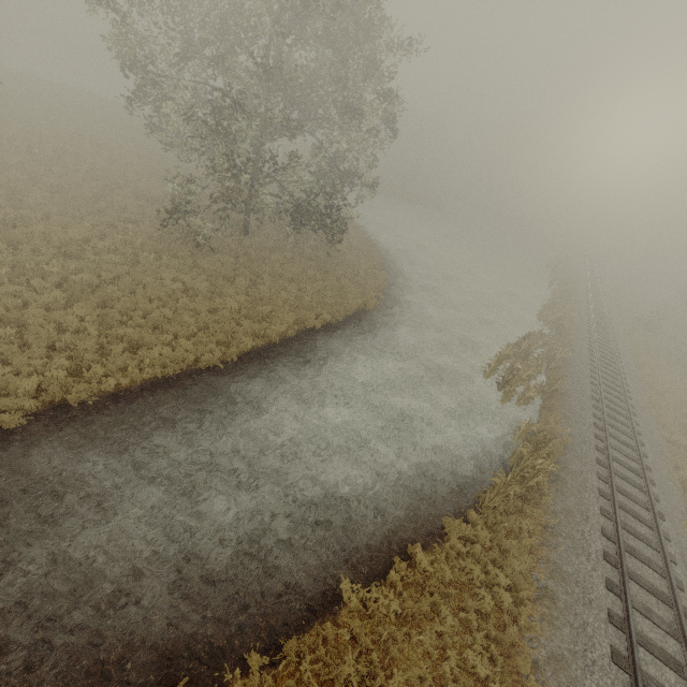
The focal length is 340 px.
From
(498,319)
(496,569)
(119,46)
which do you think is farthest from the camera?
(498,319)

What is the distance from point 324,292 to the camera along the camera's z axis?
768 inches

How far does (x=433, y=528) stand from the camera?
10.4 metres

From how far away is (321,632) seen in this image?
24.1 feet

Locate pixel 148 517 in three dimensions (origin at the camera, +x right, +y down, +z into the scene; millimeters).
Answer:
(-4662, 4174, 8219)

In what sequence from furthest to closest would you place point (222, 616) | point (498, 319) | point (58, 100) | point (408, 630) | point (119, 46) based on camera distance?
point (58, 100), point (498, 319), point (119, 46), point (408, 630), point (222, 616)

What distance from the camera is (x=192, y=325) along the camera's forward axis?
13742mm

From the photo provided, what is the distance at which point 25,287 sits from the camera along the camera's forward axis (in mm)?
12602

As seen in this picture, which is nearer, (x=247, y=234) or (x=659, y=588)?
(x=659, y=588)

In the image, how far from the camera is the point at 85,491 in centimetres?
822

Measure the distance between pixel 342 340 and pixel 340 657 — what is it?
38.9 feet

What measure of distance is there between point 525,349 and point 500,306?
9.32 meters

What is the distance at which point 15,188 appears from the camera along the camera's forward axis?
672 inches

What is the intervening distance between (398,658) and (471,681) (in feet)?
5.77

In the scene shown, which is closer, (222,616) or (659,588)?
(222,616)

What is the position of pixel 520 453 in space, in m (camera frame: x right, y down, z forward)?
(6.83, 4.26, 13.29)

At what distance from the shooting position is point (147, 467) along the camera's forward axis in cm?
913

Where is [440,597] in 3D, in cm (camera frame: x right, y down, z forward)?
(241, 630, 852)

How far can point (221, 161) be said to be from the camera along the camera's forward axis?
48.1 ft

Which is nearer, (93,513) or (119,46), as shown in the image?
(93,513)
